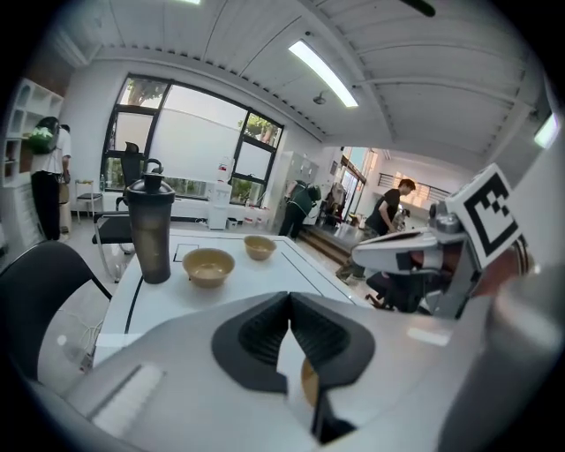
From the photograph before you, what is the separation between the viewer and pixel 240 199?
10.569 feet

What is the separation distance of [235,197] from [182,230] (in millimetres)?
2892

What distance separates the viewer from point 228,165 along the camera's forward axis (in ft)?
6.897

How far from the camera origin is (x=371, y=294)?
1665 mm

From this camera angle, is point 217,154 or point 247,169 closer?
point 217,154

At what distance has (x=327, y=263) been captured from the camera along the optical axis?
7.880ft

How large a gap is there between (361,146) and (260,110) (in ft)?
8.222

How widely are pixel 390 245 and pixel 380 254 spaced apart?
0.050ft

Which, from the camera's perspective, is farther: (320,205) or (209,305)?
(320,205)

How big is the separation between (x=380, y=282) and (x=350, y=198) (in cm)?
530.3

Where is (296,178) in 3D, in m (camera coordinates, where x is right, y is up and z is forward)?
(0.226, 1.049, 2.913)

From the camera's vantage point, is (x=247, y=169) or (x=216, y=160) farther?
(x=247, y=169)

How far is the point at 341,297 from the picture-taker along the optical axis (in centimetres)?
35.9

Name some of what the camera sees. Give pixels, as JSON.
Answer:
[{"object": "dark shaker bottle", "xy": [151, 229]}]

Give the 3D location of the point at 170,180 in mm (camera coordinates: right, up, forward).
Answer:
(-2286, 881, 2071)

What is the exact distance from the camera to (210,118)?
6.579 feet

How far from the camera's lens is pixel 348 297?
36.4 centimetres

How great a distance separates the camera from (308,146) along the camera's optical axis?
10.870 feet
